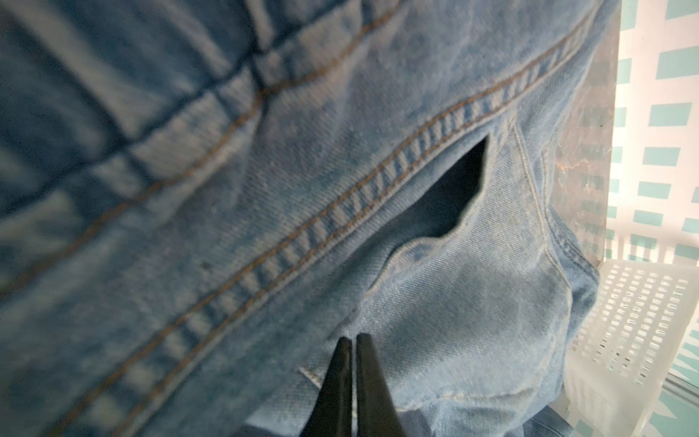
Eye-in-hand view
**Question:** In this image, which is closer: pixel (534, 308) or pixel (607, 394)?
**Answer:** Pixel (534, 308)

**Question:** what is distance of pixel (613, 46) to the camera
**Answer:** Around 25.2 cm

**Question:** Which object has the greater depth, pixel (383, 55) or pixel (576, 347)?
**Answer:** Pixel (576, 347)

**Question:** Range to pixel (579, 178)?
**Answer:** Around 28.4 cm

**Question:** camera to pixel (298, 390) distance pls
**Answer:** Around 8.8 cm

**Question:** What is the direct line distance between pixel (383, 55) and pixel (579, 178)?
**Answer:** Around 34.0 cm

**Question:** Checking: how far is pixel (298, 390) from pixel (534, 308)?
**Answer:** Around 14.8 cm

